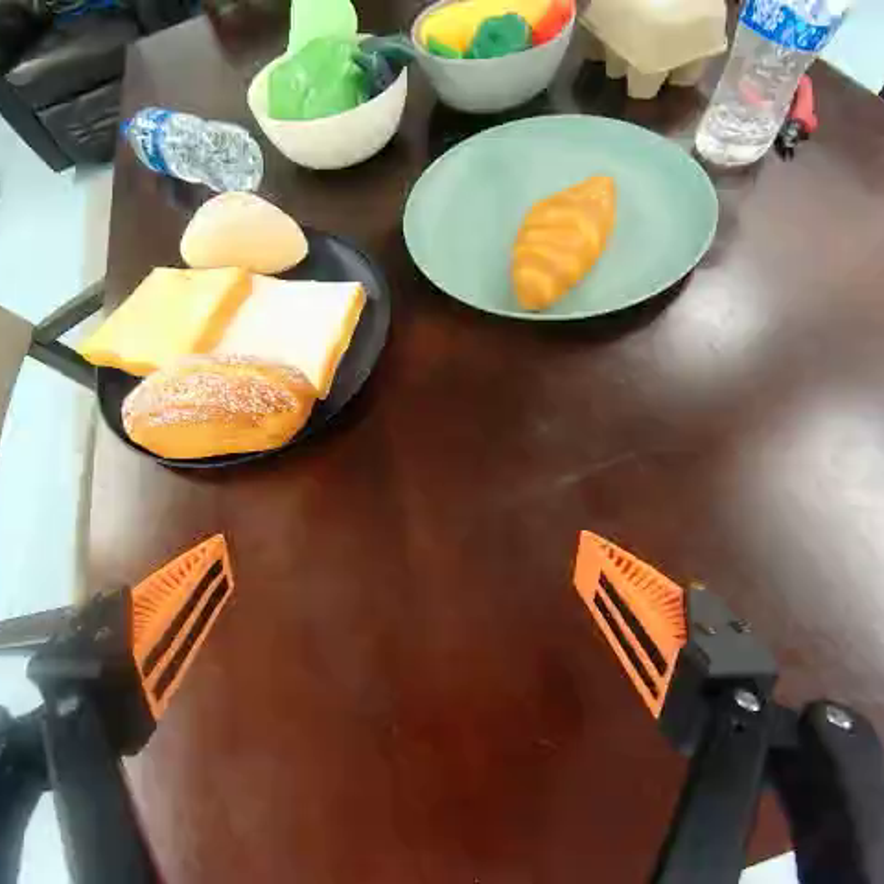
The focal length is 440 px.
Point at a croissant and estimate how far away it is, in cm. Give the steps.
Location: (566, 240)
Edge pixels: (531, 207), (589, 265)
Span in the image = √((589 - 531)² + (265 - 207)²) = 82 px
Physical span ≈ 6.5 cm
Depth = focal length · physical span / span in the image = 440 · 6.5 / 82 = 34.9 cm
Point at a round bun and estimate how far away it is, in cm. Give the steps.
Location: (245, 232)
Edge pixels: (187, 228), (305, 236)
Span in the image = √((305 - 187)² + (236 - 228)²) = 118 px
Physical span ≈ 9.9 cm
Depth = focal length · physical span / span in the image = 440 · 9.9 / 118 = 36.9 cm
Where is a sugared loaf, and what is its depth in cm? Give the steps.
Location: (221, 407)
Edge pixels: (124, 415), (311, 395)
Span in the image = √((311 - 124)² + (415 - 395)²) = 188 px
Physical span ≈ 12.3 cm
Depth = focal length · physical span / span in the image = 440 · 12.3 / 188 = 28.8 cm
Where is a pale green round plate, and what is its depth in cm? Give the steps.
Location: (453, 236)
Edge pixels: (402, 218), (717, 218)
Span in the image = 717 - 402 = 315 px
Physical span ≈ 25.5 cm
Depth = focal length · physical span / span in the image = 440 · 25.5 / 315 = 35.6 cm
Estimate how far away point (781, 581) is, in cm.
24.1
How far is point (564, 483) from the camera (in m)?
0.28
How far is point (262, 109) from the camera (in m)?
0.43
